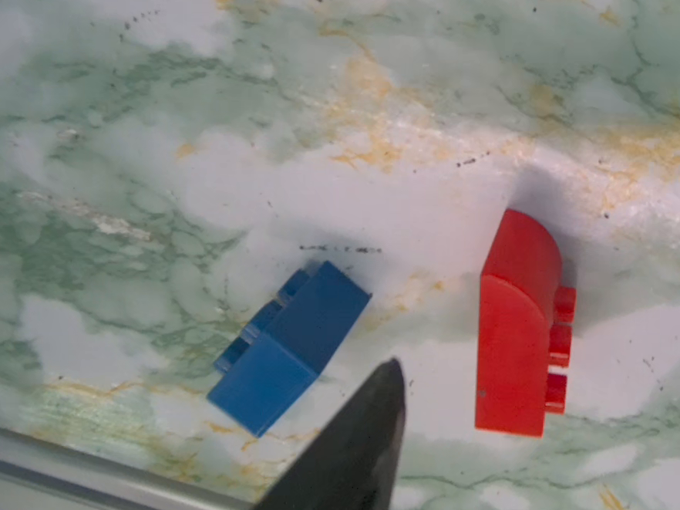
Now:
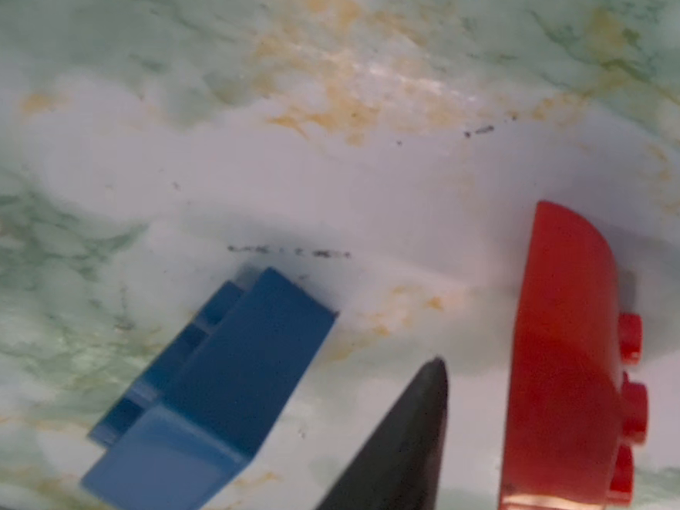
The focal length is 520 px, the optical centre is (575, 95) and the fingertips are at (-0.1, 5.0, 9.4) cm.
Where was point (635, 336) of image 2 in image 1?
[569, 301]
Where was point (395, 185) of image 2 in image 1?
[411, 200]
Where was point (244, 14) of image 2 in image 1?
[320, 91]
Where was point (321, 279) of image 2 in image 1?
[360, 269]
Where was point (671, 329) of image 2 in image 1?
[602, 302]
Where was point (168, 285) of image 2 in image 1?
[256, 275]
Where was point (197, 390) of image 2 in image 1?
[285, 332]
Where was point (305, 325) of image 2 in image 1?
[348, 303]
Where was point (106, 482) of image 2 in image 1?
[221, 398]
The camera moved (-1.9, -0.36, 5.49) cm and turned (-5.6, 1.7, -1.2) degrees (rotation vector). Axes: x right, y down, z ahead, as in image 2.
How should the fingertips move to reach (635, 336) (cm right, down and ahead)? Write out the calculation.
In image 1: (569, 301)
Lens distortion: small
Corrected for the turn = (569, 301) rotated by (5.6, -1.7, 1.2) degrees = (550, 244)
Shift in y = 244 - 336 = -92 px
Pixels from centre = 244 - 95 = 149 px
Depth = (focal length * move down - pixels from centre * move ahead) / shift = (520 * (-0.36) - 149 * 5.49) / (-92) = (-187.2 - 818.01) / (-92) = -1005.21 / (-92) = 10.9 cm
Right of the camera ≈ 1.2 cm
Down from the camera ≈ 4.7 cm
Offset = (right, down, depth) - fingertips = (1.2, 4.7, 10.9) - (-0.1, 5.0, 9.4) = (1.3, -0.3, 1.5) cm
Between the fingers? maybe
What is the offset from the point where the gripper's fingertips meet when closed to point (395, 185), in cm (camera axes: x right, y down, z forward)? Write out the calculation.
In image 1: (411, 200)
Lens distortion: small, but non-square pixels can throw off triangulation
Estimated depth ≈ 10.6 cm
Right of the camera = (x - centre x) * depth / focal length = (395 - 575) * 10.6 / 520 = -3.7 cm
Down from the camera = (y - centre y) * depth / focal length = (185 - 95) * 10.6 / 520 = 1.8 cm
Offset = (right, down, depth) - fingertips = (-3.7, 1.8, 10.6) - (-0.1, 5.0, 9.4) = (-3.6, -3.2, 1.2) cm
Between the fingers? no
